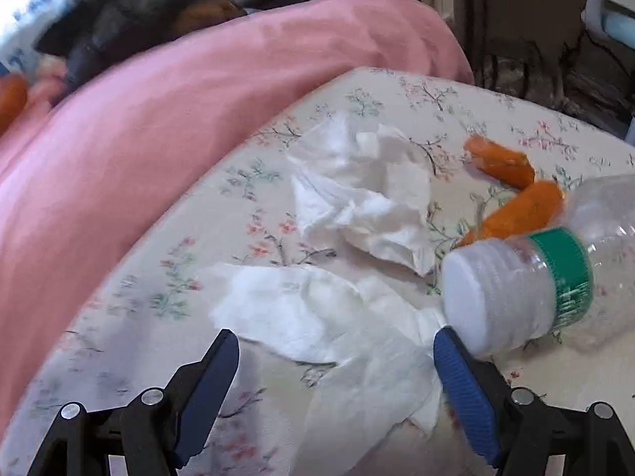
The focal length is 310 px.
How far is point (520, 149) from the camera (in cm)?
17.6
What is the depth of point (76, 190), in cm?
16.0
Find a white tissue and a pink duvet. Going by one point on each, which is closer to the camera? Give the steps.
White tissue: pixel (360, 184), depth ≈ 14.2 cm
Pink duvet: pixel (77, 179), depth ≈ 16.4 cm
Comparison: 14.2 < 16.4
Answer: white tissue
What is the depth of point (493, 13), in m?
0.94
